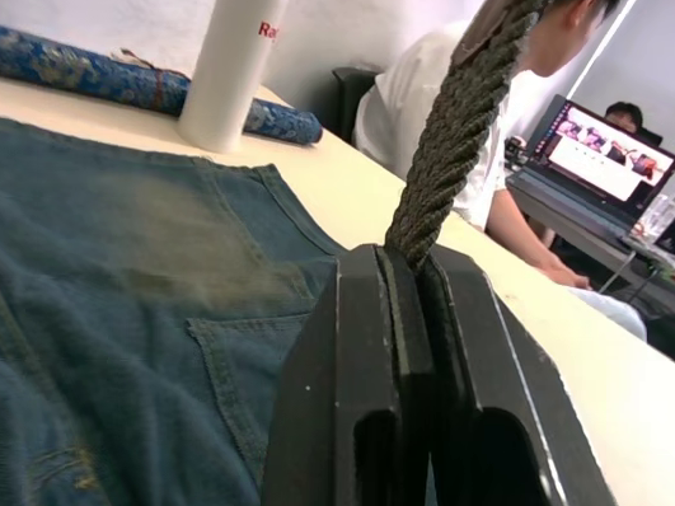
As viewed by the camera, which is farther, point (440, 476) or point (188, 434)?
point (188, 434)

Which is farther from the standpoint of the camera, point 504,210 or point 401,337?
point 504,210

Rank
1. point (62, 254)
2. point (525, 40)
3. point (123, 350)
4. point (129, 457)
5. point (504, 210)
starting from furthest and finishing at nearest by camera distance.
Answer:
point (504, 210) > point (62, 254) > point (123, 350) > point (129, 457) > point (525, 40)

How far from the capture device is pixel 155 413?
22.0 cm

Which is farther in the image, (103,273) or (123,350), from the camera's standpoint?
(103,273)

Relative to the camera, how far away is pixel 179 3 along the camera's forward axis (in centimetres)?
61.4

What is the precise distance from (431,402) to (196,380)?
0.688 ft

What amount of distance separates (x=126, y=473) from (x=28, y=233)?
16.4 cm

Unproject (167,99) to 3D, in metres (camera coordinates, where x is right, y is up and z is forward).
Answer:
(-0.179, 0.161, 0.531)

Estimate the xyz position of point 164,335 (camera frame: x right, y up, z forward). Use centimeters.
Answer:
(-9.1, -4.3, 26.4)

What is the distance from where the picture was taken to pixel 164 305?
11.24 inches

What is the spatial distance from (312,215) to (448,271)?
0.431m

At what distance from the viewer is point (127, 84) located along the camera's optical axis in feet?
1.651

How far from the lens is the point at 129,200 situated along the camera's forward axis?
374mm

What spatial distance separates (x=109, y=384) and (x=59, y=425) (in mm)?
29

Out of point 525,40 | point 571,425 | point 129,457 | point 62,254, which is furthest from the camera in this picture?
point 62,254

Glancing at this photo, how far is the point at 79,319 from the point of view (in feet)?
0.798

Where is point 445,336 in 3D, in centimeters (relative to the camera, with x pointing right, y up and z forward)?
(1.4, -1.1, 6.5)

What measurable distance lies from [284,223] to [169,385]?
234 mm

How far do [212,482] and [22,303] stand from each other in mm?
122

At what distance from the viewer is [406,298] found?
7.3 cm

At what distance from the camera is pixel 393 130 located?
0.858m

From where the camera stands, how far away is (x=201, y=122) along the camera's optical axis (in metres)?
0.509
